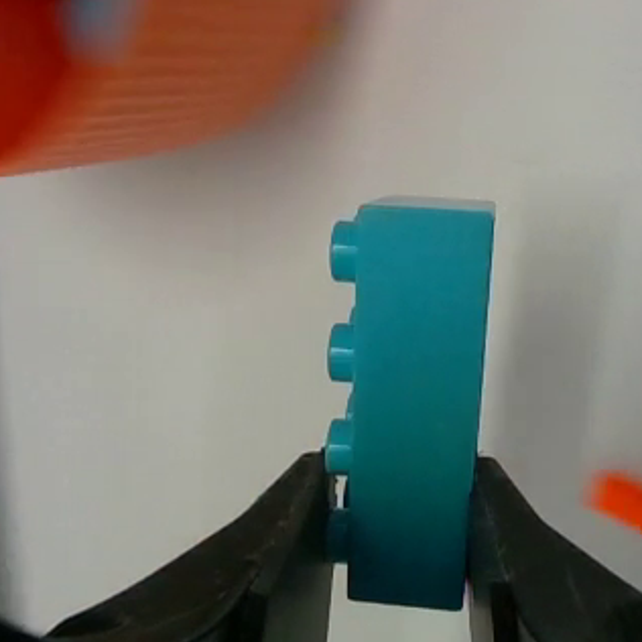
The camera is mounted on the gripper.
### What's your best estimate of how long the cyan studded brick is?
Best guess, 6.6cm.

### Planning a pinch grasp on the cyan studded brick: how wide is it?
About 2.0cm across.

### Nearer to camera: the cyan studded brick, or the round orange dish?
The cyan studded brick, it seems.

